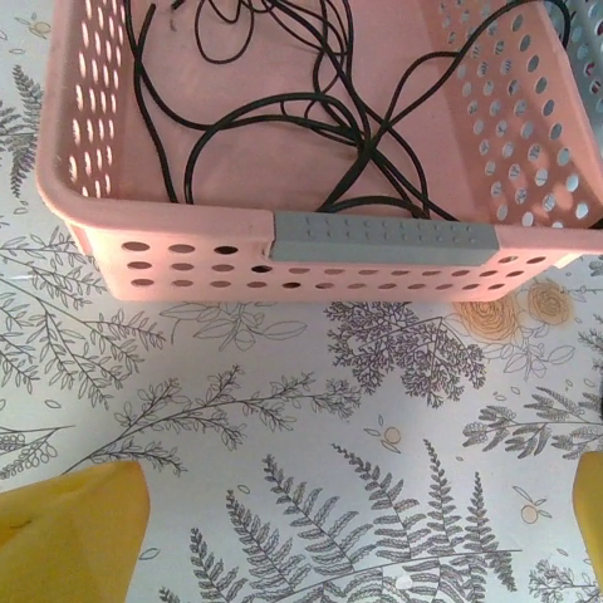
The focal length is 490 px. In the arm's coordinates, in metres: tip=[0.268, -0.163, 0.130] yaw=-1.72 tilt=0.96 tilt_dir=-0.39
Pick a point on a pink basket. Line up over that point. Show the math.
Pink basket: pixel (197, 258)
Where the gripper would land: (268, 518)
Error right in the picture ~ -0.038 m
Error up in the picture ~ 0.081 m
Picture right, in the arm's axes = (cos(yaw), sin(yaw)) = (cos(-1.72), sin(-1.72)) = (-0.149, -0.989)
Picture up, in the arm's axes = (-sin(yaw), cos(yaw)) = (0.989, -0.149)
Move = error right * picture right + error up * picture up = -0.038 * (-0.149, -0.989) + 0.081 * (0.989, -0.149) = (0.086, 0.026) m
Goal = tip + move = (0.268, -0.163) + (0.086, 0.026) = (0.354, -0.137) m
Length of the move = sqrt(0.086**2 + 0.026**2) = 0.090 m
Lined up before the move (within 0.02 m)? 0.090 >= 0.02, so no
